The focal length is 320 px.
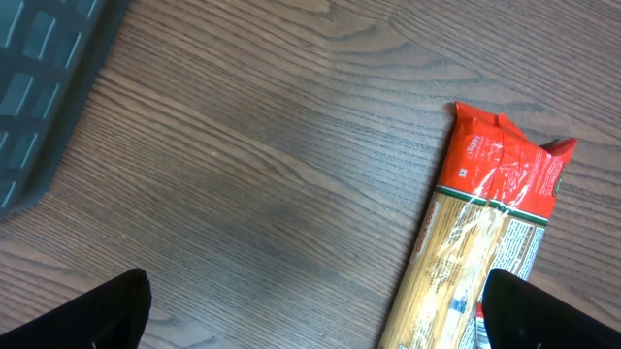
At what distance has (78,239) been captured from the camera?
0.849 feet

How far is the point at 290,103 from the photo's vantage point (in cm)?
25.2

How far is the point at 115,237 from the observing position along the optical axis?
0.26 metres

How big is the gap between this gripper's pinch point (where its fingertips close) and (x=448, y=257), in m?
0.17

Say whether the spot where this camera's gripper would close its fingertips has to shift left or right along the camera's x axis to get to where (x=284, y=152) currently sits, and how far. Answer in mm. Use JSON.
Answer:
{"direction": "left", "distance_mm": 21}

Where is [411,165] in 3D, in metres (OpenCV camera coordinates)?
(0.081, -0.009, 0.253)

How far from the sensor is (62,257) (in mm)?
260

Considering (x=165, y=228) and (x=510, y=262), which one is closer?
(x=510, y=262)

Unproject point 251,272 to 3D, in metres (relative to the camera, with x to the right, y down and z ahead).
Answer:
(-0.049, 0.080, 0.258)

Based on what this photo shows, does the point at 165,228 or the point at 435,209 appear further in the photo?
the point at 165,228

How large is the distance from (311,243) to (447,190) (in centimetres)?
11.2

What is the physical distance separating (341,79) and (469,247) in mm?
158

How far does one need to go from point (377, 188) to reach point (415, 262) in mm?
63

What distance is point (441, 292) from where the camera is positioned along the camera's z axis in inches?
8.91

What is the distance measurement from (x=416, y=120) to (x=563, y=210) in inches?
5.55

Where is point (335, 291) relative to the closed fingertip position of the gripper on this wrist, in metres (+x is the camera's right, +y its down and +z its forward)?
(0.020, 0.061, 0.163)

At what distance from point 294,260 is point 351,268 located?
0.05 meters

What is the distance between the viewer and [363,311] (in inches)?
10.19

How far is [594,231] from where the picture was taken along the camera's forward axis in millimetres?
254

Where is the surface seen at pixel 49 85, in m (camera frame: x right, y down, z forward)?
(-0.166, -0.057, 0.197)

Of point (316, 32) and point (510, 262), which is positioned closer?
point (510, 262)

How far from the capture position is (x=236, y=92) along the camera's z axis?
252mm

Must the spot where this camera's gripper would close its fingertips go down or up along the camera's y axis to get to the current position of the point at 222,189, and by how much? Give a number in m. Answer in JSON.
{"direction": "up", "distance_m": 0.023}

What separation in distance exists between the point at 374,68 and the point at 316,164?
89mm

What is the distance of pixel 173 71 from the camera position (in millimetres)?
252
